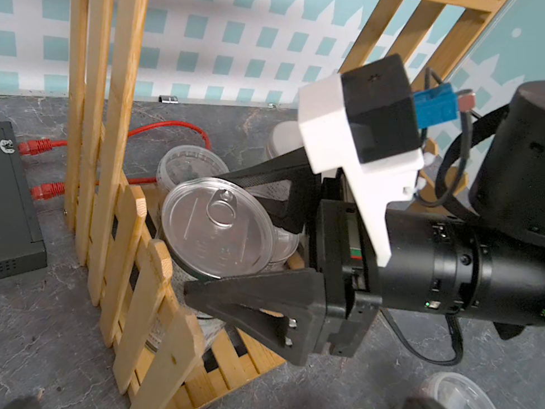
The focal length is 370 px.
Query: Find the depth of pixel 141,0.
Result: Close to 146 millimetres.
Query: I'd like the distance from the camera to pixel 12,142.
Result: Looks like 339 millimetres.
Query: Find the distance between pixel 392,69 and the camera.
Result: Maybe 158 millimetres.
Query: What's nearer the camera in this picture, pixel 233,100 or pixel 110,319?
Result: Pixel 110,319 is nearer.
Query: I'd like to know how much farther pixel 253,174 is than pixel 497,263 from where the camera is.
Result: 42 millimetres behind.
Query: What is the true 3D distance from pixel 12,142 to pixel 392,69?
Result: Approximately 355 millimetres.
